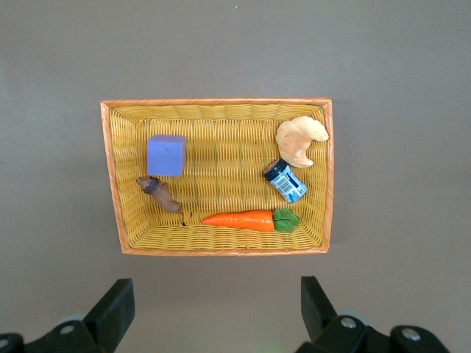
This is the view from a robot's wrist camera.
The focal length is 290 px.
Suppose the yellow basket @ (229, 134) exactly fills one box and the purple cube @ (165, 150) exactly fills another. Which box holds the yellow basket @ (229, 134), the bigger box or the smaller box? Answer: the bigger box
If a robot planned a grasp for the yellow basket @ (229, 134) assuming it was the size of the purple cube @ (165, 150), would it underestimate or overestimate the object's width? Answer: underestimate
